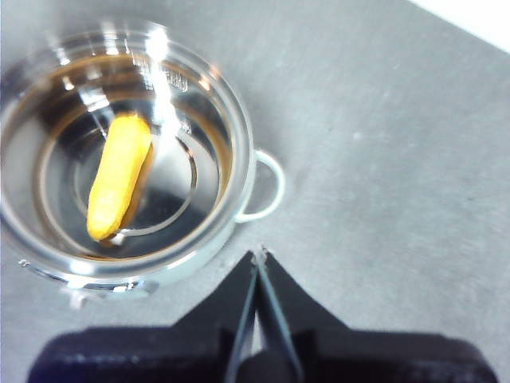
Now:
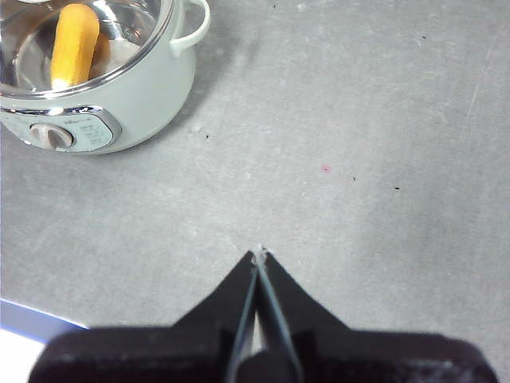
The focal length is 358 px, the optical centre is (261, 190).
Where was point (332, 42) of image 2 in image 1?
[381, 187]
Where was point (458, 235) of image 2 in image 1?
out of view
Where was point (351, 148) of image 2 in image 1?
[381, 316]
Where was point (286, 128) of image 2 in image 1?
[320, 279]
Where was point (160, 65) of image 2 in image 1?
[219, 236]
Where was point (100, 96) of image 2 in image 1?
[150, 276]
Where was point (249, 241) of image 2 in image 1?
out of view
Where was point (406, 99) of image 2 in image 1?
[442, 270]
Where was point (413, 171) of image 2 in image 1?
hidden
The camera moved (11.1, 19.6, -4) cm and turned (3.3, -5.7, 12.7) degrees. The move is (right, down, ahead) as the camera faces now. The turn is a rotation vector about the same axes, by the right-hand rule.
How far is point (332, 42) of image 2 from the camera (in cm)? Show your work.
Same point in image 1: (381, 187)
Lens distortion: small
Corrected for the turn = (381, 187) rotated by (-3.3, 5.7, -12.7) degrees = (420, 176)
Disparity in y = 176 - 42 = 134 px
Pixels from centre = 176 - 190 = -14 px
Depth = (focal length × move down - pixels from centre × move ahead) / disparity = (358 × 19.6 - (-14) × (-4)) / 134 = (7016.8 - 56) / 134 = 6960.8 / 134 = 51.9 cm
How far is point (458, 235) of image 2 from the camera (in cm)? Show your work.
Same point in image 1: out of view, so can't triangulate
Estimated depth ≈ 42.6 cm
